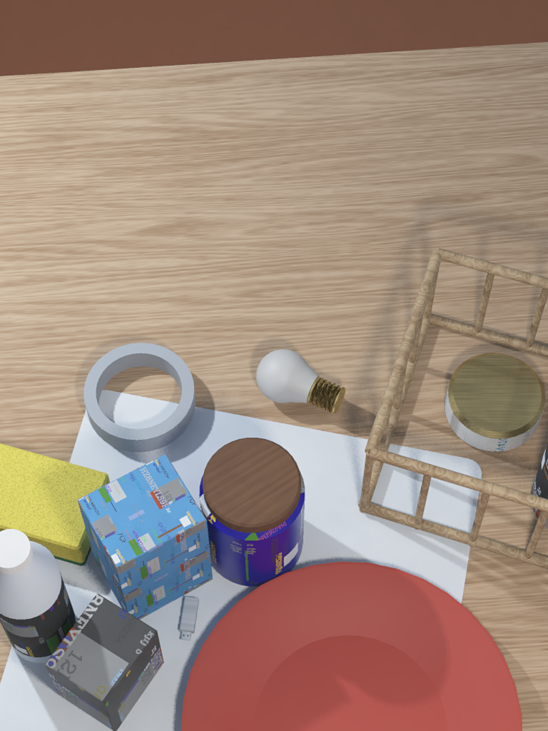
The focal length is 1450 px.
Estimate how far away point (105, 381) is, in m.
1.305
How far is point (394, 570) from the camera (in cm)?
119.6
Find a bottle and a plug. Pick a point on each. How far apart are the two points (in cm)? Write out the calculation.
Bottle: pixel (32, 597), depth ≈ 107.2 cm
Plug: pixel (188, 617), depth ≈ 119.5 cm
Difference in the image plane ≈ 11.4 cm
Depth difference = 119.5 − 107.2 = 12.3 cm
Distance = √(difference in the image plane² + depth difference²) = √(11.4² + 12.3²) = 16.8 cm
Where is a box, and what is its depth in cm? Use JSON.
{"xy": [148, 537], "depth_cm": 110.2}
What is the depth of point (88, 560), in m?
1.227
